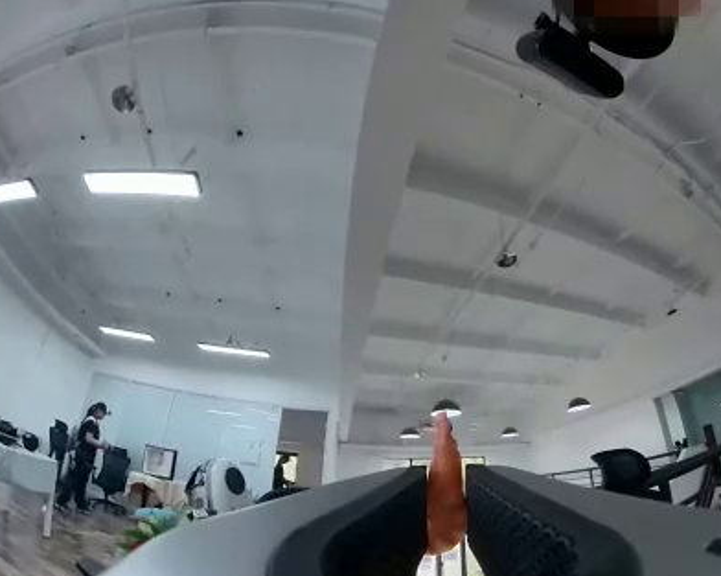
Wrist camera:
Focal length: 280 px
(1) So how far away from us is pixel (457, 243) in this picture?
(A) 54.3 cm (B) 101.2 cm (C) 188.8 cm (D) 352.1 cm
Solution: (D)
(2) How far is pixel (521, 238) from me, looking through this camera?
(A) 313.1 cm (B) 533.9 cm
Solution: (A)
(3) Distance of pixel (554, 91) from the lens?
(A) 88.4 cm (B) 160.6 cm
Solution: (B)
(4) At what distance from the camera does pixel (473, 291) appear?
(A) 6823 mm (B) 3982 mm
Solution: (B)
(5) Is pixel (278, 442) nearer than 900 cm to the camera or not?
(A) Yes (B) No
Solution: (A)
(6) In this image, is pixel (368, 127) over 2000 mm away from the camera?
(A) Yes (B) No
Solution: (B)
